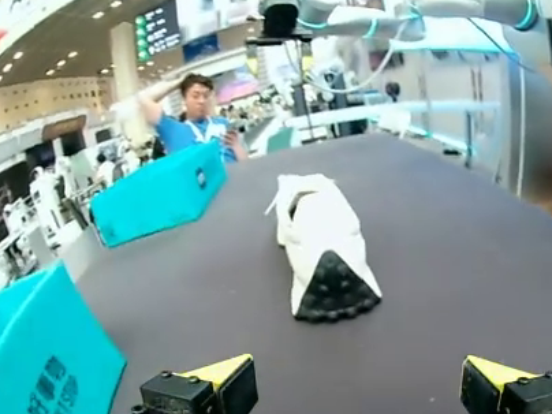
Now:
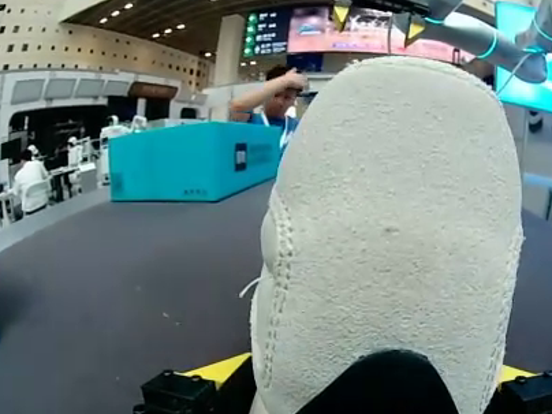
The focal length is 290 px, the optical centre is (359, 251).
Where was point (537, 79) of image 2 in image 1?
[418, 38]
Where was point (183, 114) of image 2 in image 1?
[98, 138]
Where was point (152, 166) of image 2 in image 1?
[134, 209]
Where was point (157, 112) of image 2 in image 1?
[74, 146]
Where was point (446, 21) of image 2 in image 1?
[329, 21]
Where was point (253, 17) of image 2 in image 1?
[140, 19]
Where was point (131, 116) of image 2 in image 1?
[52, 160]
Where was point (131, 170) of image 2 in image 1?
[117, 218]
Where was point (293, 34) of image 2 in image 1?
[182, 24]
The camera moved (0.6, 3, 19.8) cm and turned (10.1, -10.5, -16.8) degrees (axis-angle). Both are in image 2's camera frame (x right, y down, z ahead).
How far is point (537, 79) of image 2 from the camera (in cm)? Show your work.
Same point in image 1: (418, 38)
Lens distortion: too large to triangulate
Estimated depth: about 61.0 cm
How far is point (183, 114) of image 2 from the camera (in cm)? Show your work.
Same point in image 1: (98, 138)
Lens distortion: too large to triangulate
Estimated depth: about 549.0 cm
